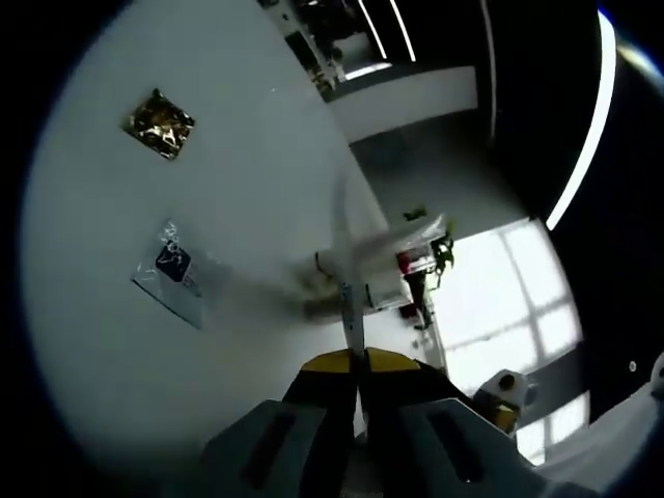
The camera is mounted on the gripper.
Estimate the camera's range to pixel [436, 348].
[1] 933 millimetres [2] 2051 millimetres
2
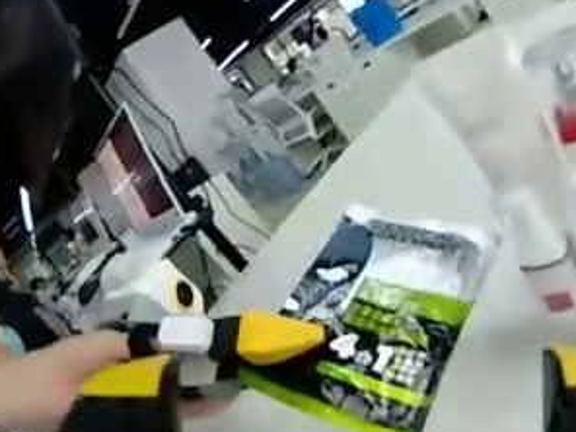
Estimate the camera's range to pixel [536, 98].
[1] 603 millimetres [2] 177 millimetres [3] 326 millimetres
2
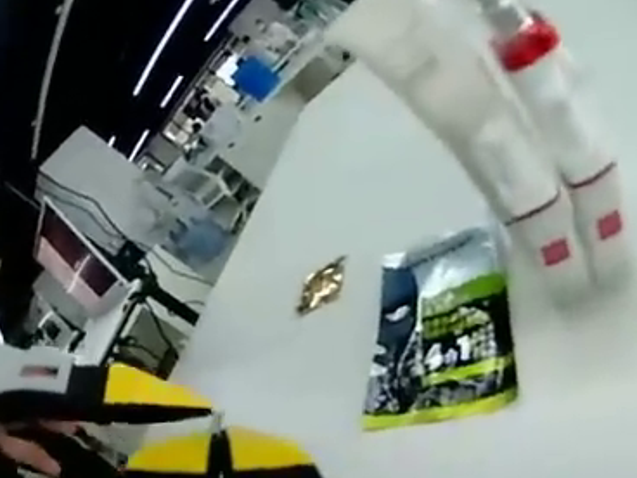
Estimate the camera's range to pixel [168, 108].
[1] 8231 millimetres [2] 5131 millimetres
2
